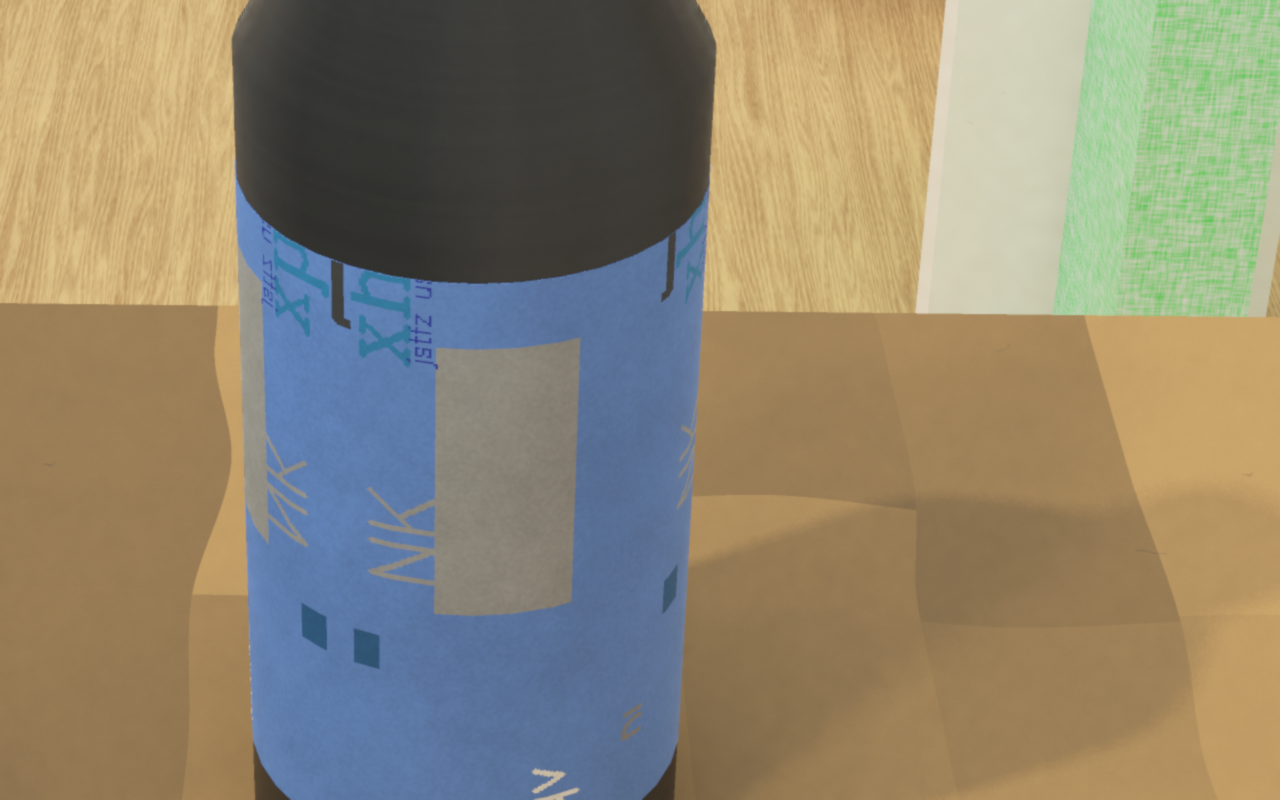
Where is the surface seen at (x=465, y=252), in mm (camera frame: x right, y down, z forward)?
(-24, -20, 454)

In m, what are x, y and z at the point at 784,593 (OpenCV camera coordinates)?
(0.026, 0.035, 0.598)

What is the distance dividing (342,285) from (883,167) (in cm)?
204.2

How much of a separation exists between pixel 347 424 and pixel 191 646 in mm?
117

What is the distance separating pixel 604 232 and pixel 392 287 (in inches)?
1.18

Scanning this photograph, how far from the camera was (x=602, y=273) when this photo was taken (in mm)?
462

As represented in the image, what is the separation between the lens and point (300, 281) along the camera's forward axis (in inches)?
18.37

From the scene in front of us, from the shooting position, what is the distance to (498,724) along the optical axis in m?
0.499

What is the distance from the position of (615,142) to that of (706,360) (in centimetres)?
21.3

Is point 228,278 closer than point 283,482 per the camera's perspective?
No

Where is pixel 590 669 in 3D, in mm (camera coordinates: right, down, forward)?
(-7, 40, 500)

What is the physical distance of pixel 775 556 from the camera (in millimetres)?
607

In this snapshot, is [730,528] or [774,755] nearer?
[774,755]

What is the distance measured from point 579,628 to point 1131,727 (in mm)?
121

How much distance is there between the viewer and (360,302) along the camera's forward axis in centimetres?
46.2

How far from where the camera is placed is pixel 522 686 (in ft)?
1.626

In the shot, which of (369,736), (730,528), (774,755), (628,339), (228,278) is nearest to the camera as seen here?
(628,339)

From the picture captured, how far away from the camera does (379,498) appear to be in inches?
18.83

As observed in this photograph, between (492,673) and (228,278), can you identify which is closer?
(492,673)

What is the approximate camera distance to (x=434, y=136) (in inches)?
17.56

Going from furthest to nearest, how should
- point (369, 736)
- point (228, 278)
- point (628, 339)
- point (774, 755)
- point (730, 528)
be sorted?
point (228, 278) > point (730, 528) > point (774, 755) > point (369, 736) > point (628, 339)

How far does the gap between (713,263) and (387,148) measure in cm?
191.4

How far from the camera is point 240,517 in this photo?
61.1 centimetres
